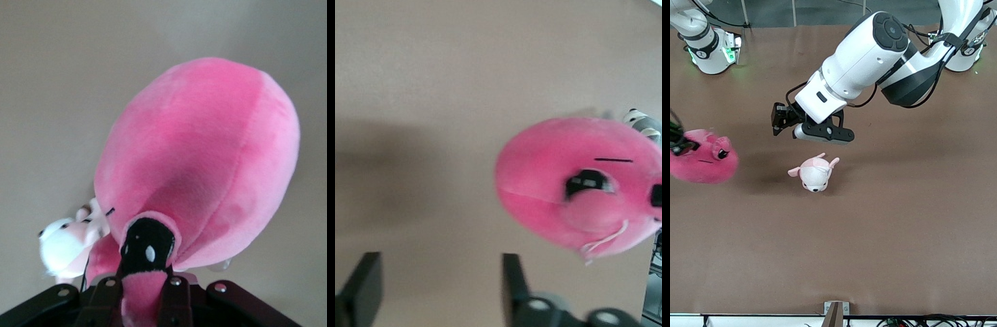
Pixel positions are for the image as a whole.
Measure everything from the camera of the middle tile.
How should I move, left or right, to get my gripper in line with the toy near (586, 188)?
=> right
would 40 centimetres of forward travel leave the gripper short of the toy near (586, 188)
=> no
